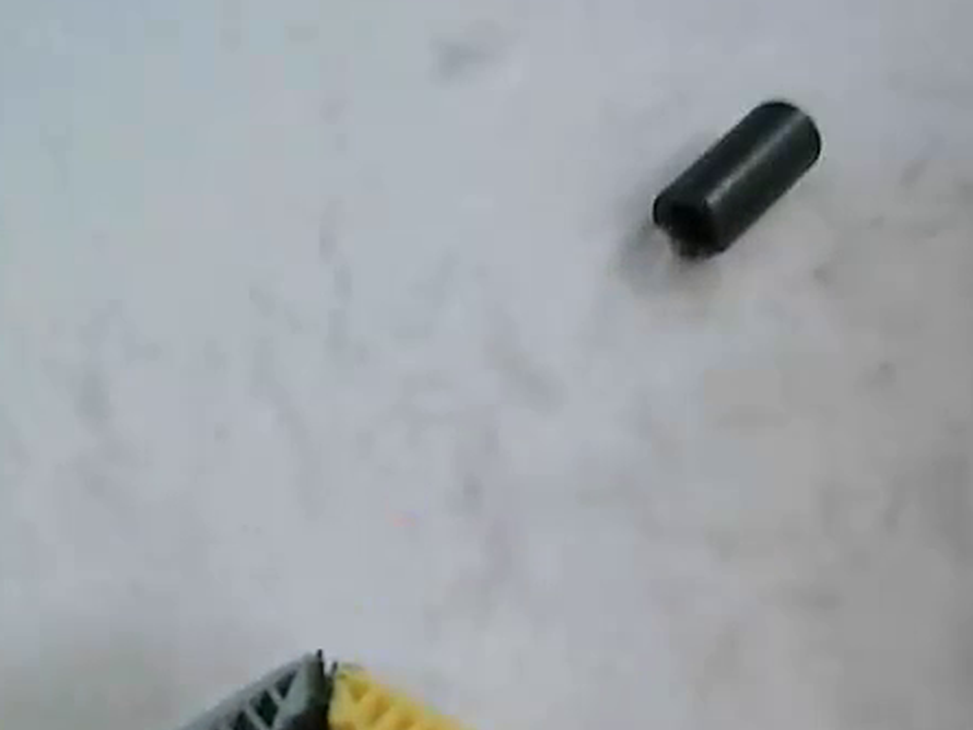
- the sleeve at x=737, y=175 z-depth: 195mm.
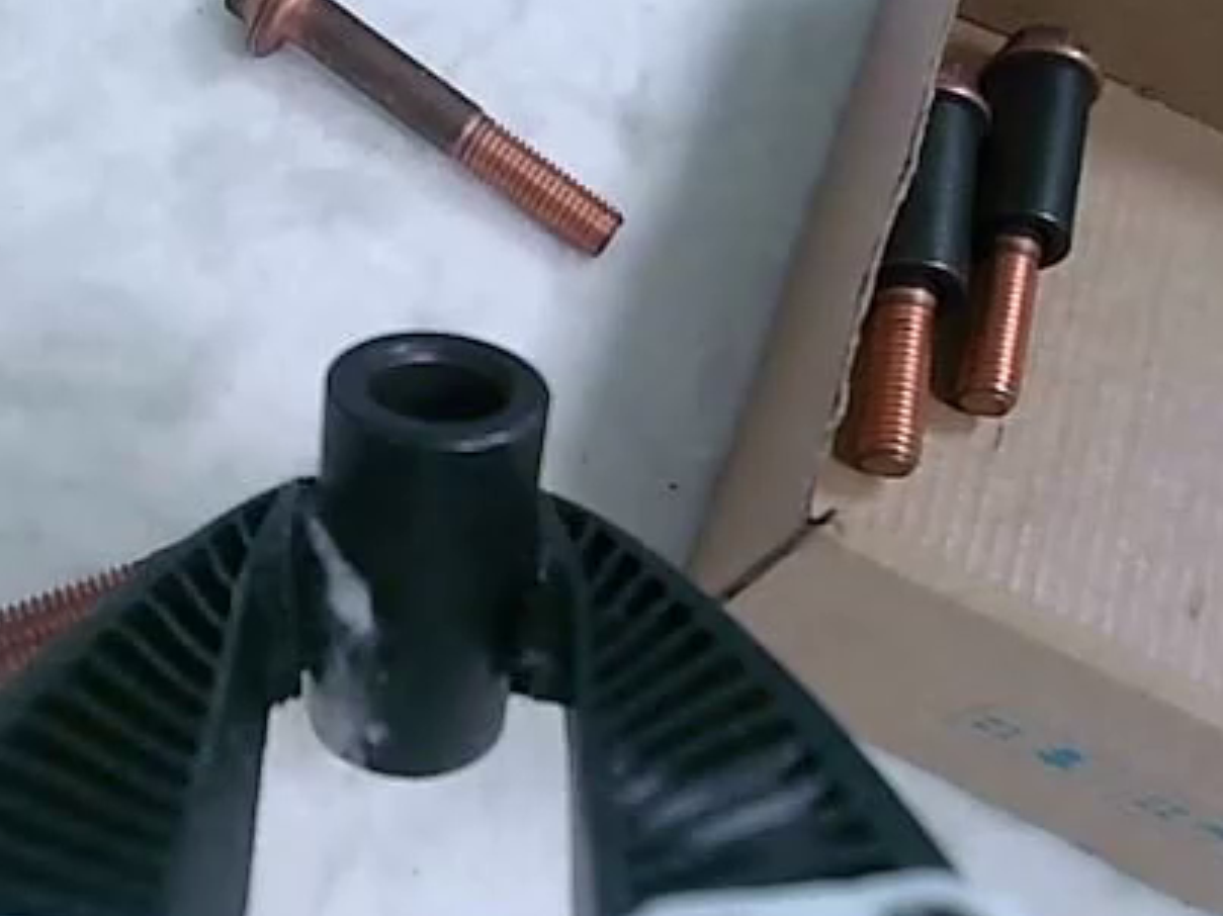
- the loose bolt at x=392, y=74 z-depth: 225mm.
